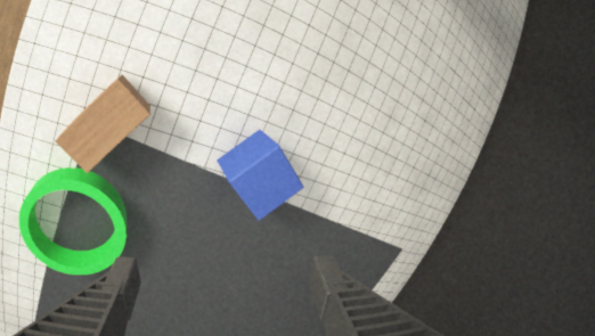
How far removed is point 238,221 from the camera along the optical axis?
0.971 feet

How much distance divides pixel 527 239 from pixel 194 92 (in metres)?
0.567

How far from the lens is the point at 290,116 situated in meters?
0.278

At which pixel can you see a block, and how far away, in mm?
(104, 123), 181 mm

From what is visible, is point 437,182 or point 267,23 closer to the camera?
point 267,23

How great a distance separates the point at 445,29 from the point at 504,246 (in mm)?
396

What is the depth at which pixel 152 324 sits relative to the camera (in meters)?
0.302

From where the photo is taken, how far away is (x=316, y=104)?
0.285 meters

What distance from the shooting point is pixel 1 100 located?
2.129 feet

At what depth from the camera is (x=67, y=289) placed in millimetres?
243

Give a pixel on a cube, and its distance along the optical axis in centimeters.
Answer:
(260,173), 23.4 centimeters

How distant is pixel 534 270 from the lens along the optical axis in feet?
1.416

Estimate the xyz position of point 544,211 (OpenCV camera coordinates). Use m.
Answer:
(0.435, 0.071, 0.447)

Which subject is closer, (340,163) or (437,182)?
(340,163)

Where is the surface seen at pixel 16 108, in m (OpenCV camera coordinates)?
(-0.208, -0.047, 0.172)

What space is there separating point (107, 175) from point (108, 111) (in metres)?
0.071

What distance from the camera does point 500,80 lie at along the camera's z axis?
1.326 feet

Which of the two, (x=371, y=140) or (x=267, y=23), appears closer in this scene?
(x=267, y=23)

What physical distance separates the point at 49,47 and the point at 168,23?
92 millimetres
